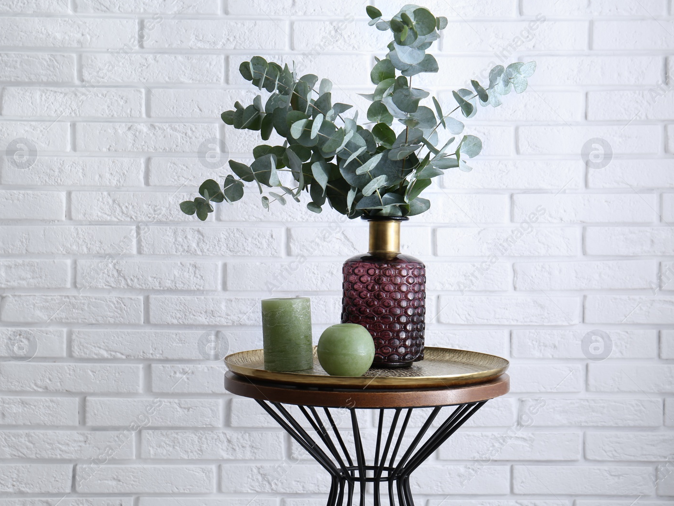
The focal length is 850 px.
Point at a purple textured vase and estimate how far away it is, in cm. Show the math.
Location: (386, 295)
Opposite edges: (374, 218), (399, 366)
Span in the image = √((399 − 374)² + (366 − 218)²) = 150 px
True span ≈ 19.8 cm
Distance from the camera = focal length × true span ÷ span in the image = 850 × 19.8 ÷ 150 = 112.2 cm
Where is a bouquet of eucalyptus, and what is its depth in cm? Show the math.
Location: (348, 143)
Opposite edges: (179, 204), (535, 66)
Span in the image = √((535 − 179)² + (204 − 66)²) = 382 px
True span ≈ 49.4 cm
Distance from the camera = focal length × true span ÷ span in the image = 850 × 49.4 ÷ 382 = 109.9 cm
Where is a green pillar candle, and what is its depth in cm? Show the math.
Location: (286, 334)
Opposite edges: (284, 298), (289, 370)
Span in the image = √((289 − 284)² + (370 − 298)²) = 72 px
True span ≈ 9.2 cm
Distance from the camera = focal length × true span ÷ span in the image = 850 × 9.2 ÷ 72 = 108.6 cm
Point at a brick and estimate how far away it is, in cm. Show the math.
Location: (508, 310)
Opposite edges: (438, 308), (579, 310)
Span in the image = √((579 − 438)² + (310 − 308)²) = 141 px
True span ≈ 24.1 cm
Distance from the camera = focal length × true span ÷ span in the image = 850 × 24.1 ÷ 141 = 145.3 cm
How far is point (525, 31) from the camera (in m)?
1.449
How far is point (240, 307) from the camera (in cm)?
144.3
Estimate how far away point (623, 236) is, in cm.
144.3
